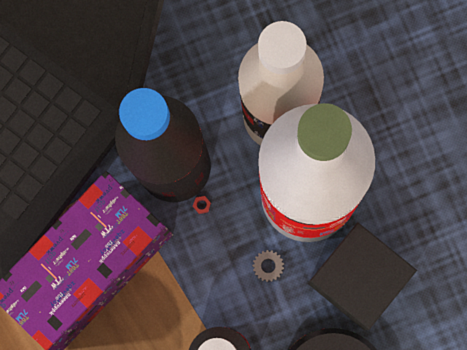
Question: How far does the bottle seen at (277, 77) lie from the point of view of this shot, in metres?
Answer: 0.747

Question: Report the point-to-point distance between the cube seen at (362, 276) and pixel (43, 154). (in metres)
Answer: 0.276

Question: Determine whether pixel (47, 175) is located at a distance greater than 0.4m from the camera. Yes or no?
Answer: yes

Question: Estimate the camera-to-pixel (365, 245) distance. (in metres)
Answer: 0.874

